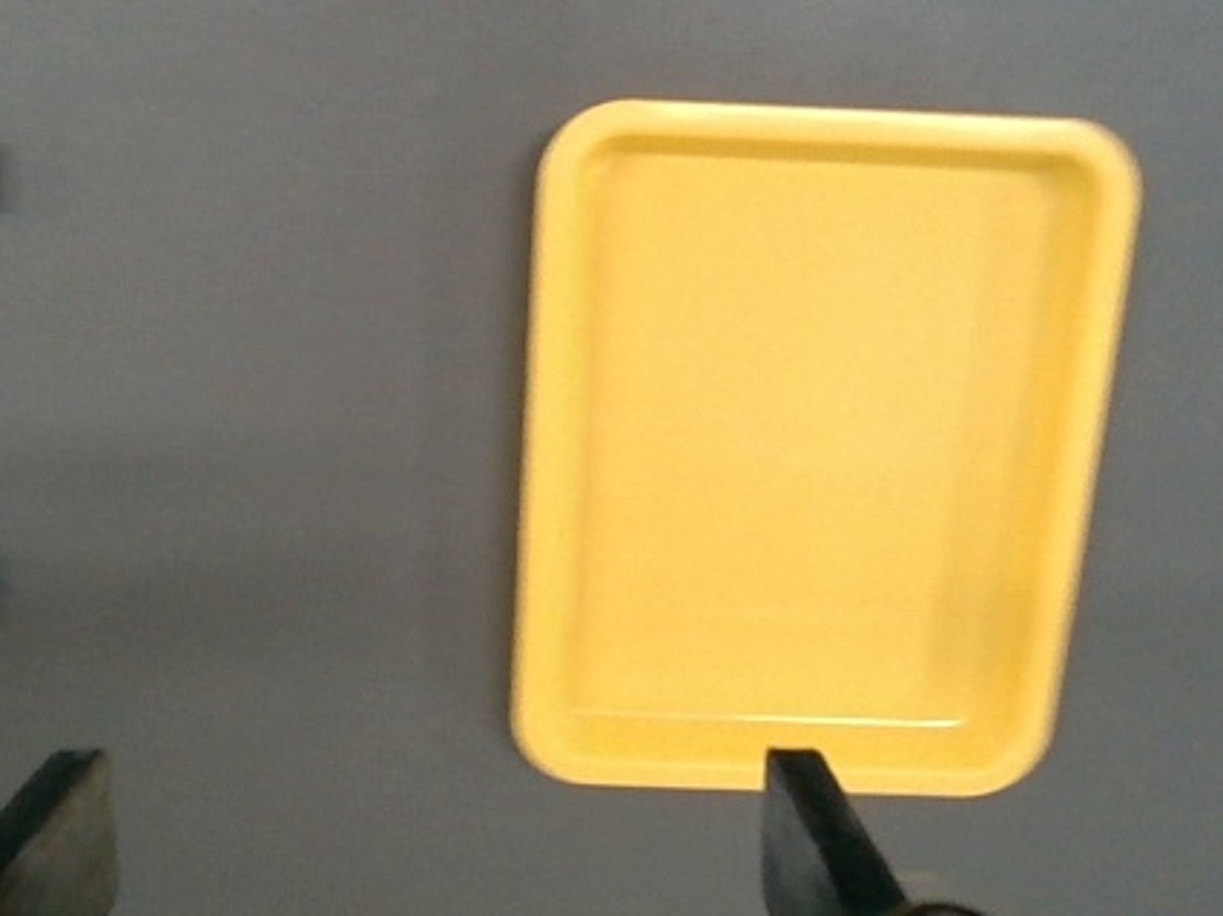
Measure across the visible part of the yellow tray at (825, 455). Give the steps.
True size ≈ 27.0 cm
Opposite edges: (525, 438), (1098, 465)
Apparent size = sqrt((1098 - 525)^2 + (465 - 438)^2) = 574 px
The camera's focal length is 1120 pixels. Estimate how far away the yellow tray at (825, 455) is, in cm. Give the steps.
Distance = focal length * true size / apparent size = 1120 * 27.0 / 574 = 52.7 cm
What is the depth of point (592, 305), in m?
0.527
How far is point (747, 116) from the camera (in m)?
0.482
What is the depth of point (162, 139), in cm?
51.8
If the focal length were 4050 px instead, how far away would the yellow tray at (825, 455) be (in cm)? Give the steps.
Distance = focal length * true size / apparent size = 4050 * 27.0 / 574 = 190.5 cm
